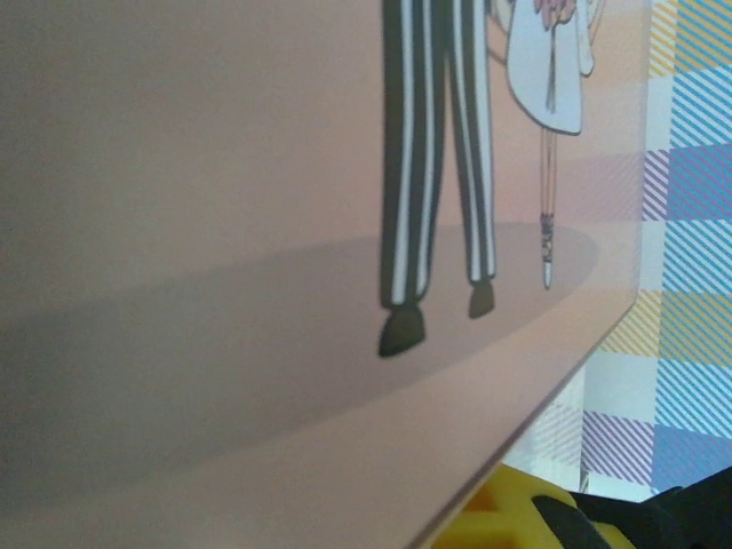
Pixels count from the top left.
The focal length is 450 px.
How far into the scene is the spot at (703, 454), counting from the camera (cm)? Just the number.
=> 55.1
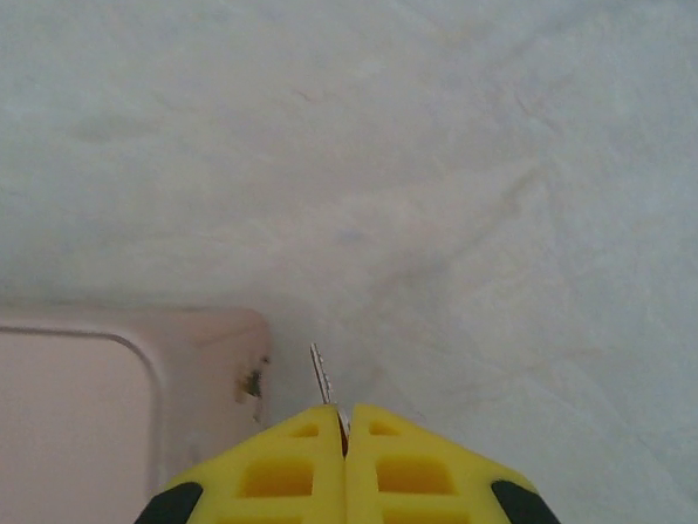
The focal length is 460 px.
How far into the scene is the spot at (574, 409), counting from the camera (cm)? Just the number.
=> 17.1
